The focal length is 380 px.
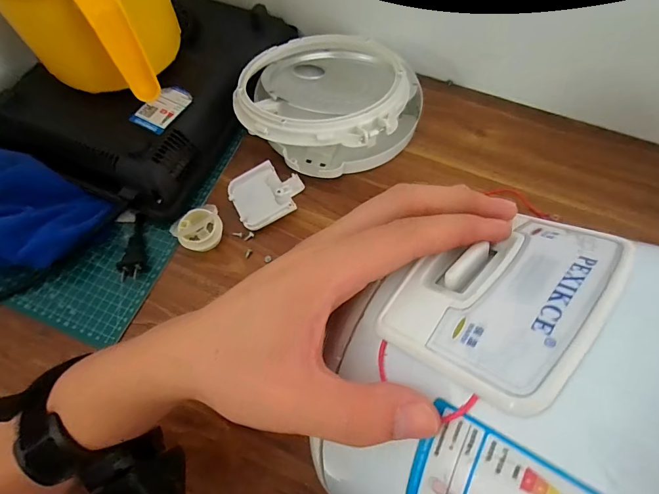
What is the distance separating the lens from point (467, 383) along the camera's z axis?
139 millimetres

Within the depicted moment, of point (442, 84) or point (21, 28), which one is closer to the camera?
point (21, 28)

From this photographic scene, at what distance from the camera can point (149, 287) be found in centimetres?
40.0

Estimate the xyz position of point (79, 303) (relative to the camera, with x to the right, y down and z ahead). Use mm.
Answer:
(-258, 59, 393)

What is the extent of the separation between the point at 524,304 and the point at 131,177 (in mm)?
403

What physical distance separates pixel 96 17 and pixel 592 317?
1.389ft

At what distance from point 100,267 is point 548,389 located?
428mm

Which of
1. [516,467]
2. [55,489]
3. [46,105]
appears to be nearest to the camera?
[516,467]

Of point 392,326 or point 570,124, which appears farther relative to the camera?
point 570,124

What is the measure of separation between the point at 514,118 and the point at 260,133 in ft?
1.074

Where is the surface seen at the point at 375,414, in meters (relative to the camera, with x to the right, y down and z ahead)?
(0.016, 0.060, 0.137)

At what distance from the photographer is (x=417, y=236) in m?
0.163

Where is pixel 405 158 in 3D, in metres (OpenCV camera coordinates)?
(0.093, -0.109, 0.468)

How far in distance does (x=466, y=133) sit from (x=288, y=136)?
234 mm

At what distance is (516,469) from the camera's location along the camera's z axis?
12.3cm

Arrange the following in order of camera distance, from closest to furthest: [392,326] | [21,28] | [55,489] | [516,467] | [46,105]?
[516,467] < [392,326] < [55,489] < [21,28] < [46,105]

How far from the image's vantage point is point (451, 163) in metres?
0.466

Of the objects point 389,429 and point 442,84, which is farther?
point 442,84

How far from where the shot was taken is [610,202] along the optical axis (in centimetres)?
44.1

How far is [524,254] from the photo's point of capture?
0.162 m

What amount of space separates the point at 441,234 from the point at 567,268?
5.0cm

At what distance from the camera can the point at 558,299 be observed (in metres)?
0.140

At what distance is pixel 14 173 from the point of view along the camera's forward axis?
0.396 m
